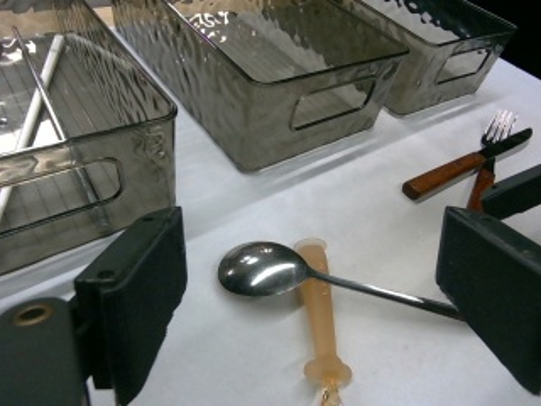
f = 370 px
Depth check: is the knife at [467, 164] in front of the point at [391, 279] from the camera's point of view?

No

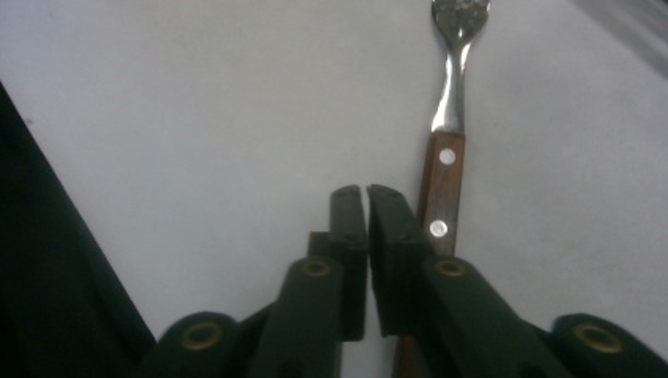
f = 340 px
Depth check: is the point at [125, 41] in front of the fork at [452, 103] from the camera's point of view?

No

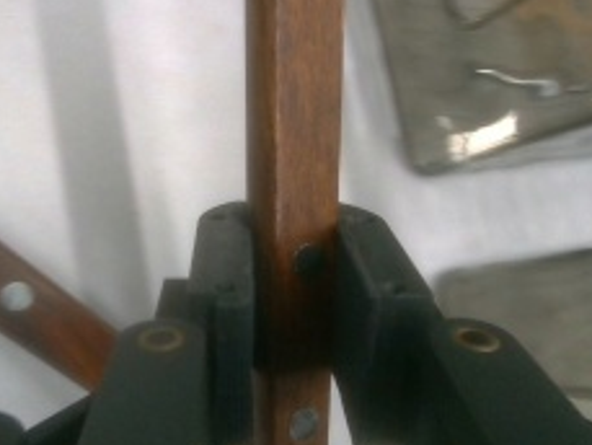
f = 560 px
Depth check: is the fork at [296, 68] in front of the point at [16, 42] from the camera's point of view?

Yes

